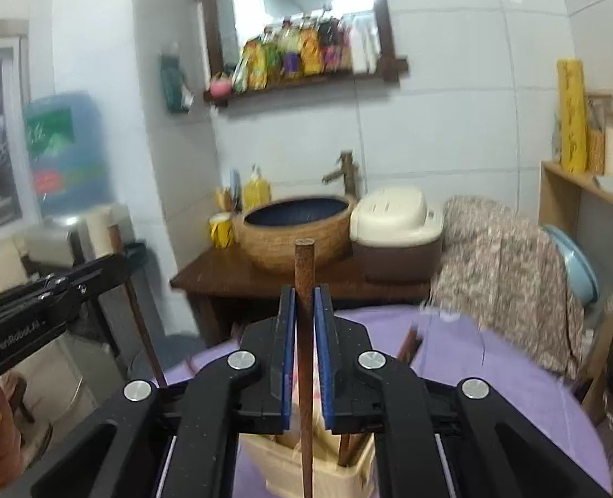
[request] How far off is the point at column 500, row 319 from whoever took this picture?
[reply] 0.754 m
[request] From where this photo was taken, how far away is the point at column 121, row 201?
[reply] 1.033 m
[request] How far does the point at column 322, row 146 lie from the point of view of this shot?
[reply] 1.197 m
[request] What's the distance to the point at column 179, row 315 from the camera position?
[reply] 1.169 m
[request] Give me the range from the camera to the point at column 261, row 447.
[reply] 0.294 m
[request] Quick check: how far is the point at column 121, row 201 from the point at column 500, row 319?
[reply] 1.225 m
[request] What is the distance between the camera and the point at column 139, row 181?
[reply] 0.982 m
